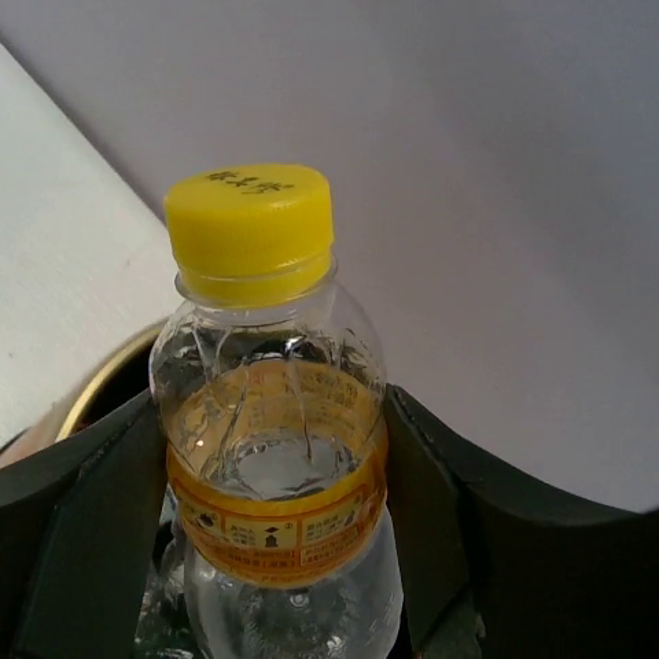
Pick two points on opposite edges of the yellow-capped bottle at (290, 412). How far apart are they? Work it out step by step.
True size ≈ 5.2 cm
Edge pixels: (162, 423), (380, 406)
Size in the image = sqrt((380 - 162)^2 + (423 - 406)^2) = 219 px
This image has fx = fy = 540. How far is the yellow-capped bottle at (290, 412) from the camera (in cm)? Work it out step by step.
Depth = focal length * true size / size in the image = 540 * 5.2 / 219 = 12.8 cm
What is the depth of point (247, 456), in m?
0.120
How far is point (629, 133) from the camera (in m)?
0.334
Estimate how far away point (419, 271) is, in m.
0.476
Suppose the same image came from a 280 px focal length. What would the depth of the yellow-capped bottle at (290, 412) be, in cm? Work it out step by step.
Depth = focal length * true size / size in the image = 280 * 5.2 / 219 = 6.6 cm
